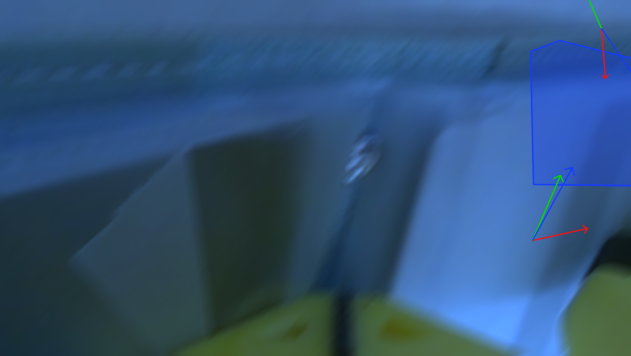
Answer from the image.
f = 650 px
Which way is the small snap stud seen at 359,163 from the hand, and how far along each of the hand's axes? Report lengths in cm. right by 0.2, up by 2.7, forward by 0.2
